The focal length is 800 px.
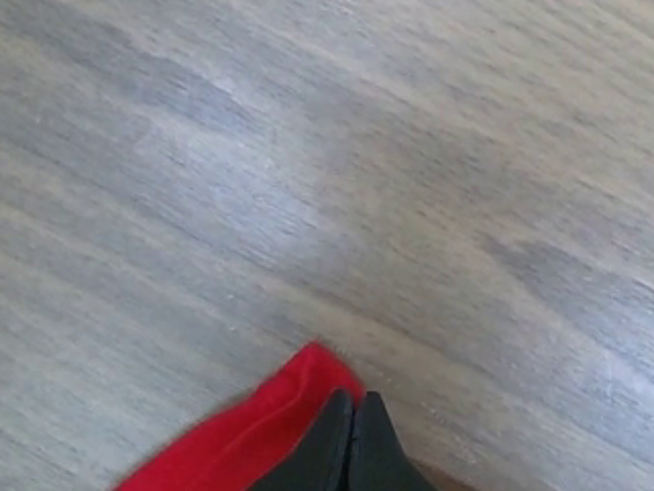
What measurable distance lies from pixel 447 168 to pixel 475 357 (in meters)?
0.04

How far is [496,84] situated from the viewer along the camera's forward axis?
14.7cm

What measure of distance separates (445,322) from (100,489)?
0.08 m

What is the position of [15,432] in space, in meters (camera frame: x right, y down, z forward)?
(-0.061, 0.037, 0.160)

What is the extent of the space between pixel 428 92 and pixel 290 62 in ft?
0.09

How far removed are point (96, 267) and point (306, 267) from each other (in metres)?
0.04

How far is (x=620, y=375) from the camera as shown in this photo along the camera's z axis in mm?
150

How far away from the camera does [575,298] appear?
14.9cm

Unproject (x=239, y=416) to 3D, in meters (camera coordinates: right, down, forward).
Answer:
(-0.017, 0.033, 0.154)

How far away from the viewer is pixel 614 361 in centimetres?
14.9

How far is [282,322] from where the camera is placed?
0.15m

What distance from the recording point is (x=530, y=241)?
0.489 ft

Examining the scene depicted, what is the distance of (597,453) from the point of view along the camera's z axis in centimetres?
15.1

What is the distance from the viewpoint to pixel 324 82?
0.492ft

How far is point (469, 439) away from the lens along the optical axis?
15.3 centimetres

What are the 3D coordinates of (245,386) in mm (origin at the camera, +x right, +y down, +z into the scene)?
(-16, 27, 155)

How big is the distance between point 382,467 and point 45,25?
10.4 cm

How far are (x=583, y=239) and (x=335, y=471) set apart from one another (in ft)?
0.24
